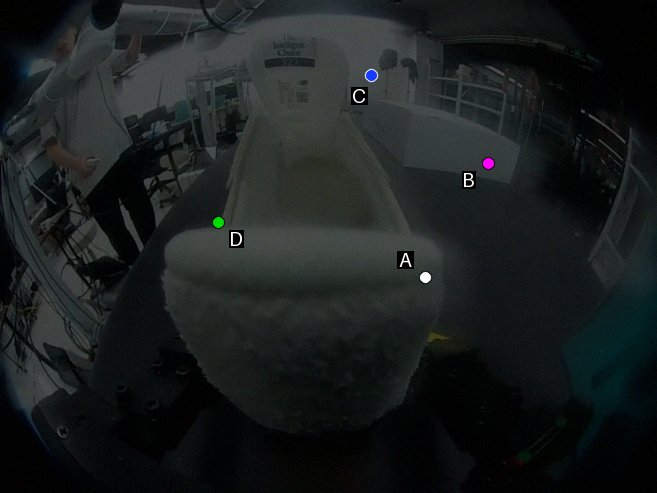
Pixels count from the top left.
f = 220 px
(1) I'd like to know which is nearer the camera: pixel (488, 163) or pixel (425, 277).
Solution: pixel (425, 277)
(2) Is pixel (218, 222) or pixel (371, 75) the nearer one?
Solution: pixel (218, 222)
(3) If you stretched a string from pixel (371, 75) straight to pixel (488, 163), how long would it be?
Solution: 440.4 cm
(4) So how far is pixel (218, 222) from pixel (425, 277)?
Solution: 23.1 cm
